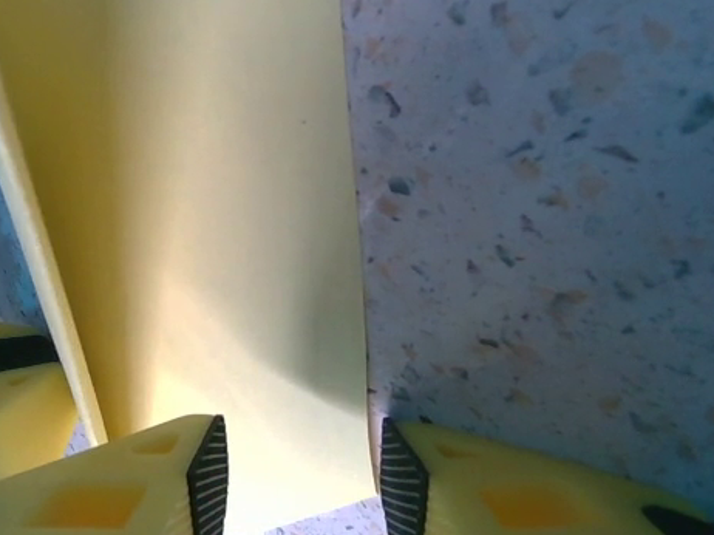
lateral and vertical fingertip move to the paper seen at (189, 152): 0.8 in left, 1.5 in up.
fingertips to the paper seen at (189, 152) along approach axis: 1.0 in.
